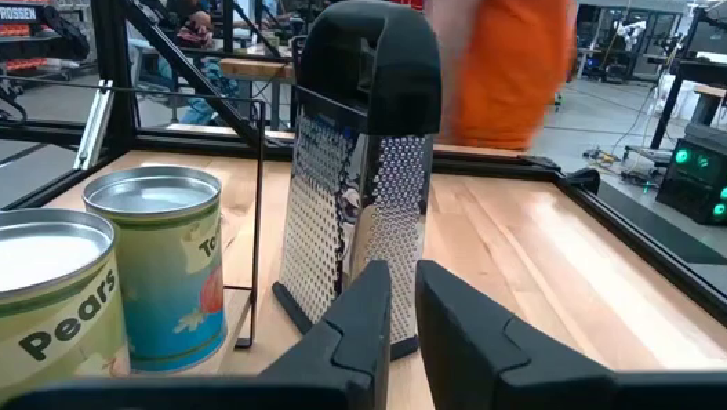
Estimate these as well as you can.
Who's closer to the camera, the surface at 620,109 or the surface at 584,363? The surface at 584,363
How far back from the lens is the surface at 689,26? 372.2 centimetres
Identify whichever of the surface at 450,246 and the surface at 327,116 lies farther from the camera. The surface at 450,246
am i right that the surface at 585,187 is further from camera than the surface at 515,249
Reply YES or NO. YES
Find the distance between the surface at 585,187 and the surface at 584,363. 73.4 centimetres
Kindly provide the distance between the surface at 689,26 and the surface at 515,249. 438.5 centimetres
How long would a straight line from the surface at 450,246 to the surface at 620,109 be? 575.5 centimetres
